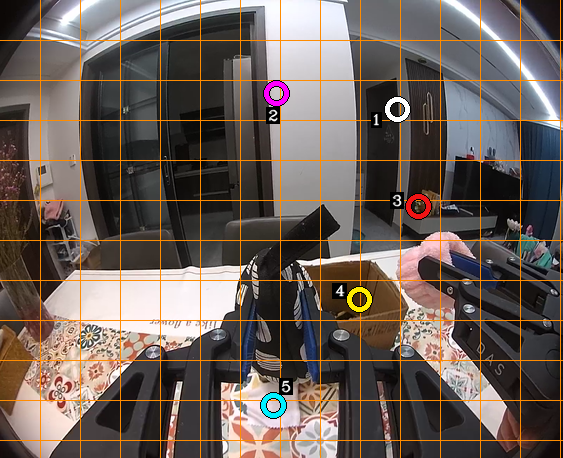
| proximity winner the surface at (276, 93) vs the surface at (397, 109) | surface at (276, 93) |
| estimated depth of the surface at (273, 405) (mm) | 276 |
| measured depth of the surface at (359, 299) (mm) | 432 |
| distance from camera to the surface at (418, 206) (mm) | 2160 |
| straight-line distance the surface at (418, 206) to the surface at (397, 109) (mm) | 1315 |
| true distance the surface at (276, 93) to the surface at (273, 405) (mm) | 1491 |
